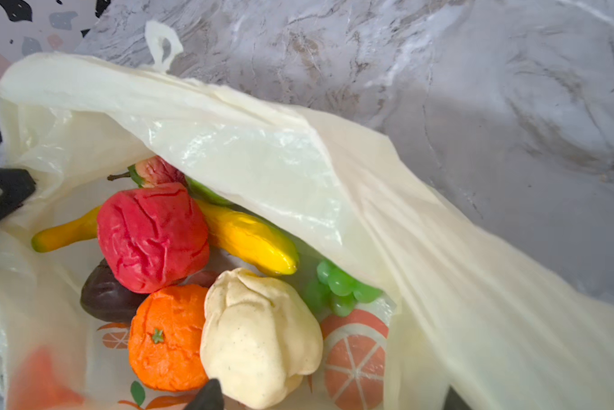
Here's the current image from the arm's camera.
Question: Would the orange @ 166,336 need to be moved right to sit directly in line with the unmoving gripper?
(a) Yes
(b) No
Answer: (a) Yes

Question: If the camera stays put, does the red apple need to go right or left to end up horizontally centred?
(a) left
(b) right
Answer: (b) right

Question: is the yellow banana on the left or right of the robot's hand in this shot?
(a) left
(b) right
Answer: (a) left

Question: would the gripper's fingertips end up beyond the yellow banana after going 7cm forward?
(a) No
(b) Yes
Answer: (a) No

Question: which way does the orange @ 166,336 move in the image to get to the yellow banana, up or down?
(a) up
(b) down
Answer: (a) up

